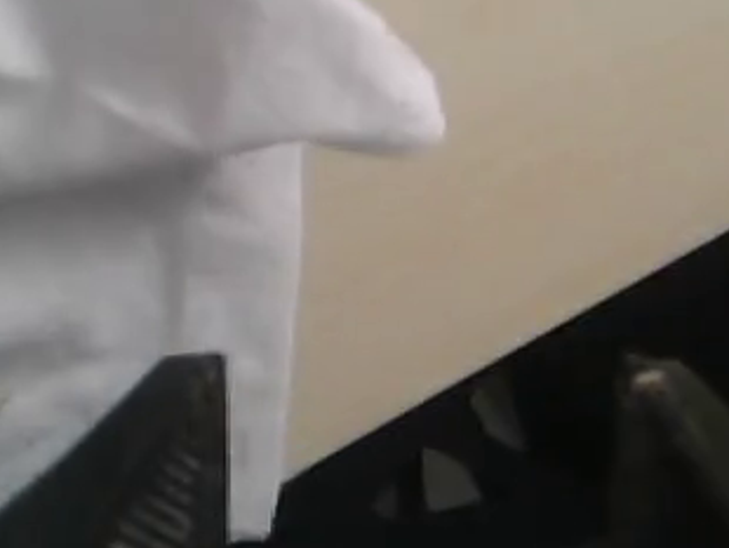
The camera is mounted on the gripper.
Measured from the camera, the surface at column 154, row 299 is 22.3 centimeters away.
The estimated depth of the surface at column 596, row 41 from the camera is 22.1 centimeters.
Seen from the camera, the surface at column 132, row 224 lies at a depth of 21.6 centimeters.
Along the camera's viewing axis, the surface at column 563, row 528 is 28.6 centimeters out.
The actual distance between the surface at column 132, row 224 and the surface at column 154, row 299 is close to 1.6 centimeters.
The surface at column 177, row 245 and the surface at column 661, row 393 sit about 12.8 centimeters from each other.
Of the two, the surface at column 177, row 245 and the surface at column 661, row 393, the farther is the surface at column 177, row 245.
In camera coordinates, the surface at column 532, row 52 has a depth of 21.8 centimeters.
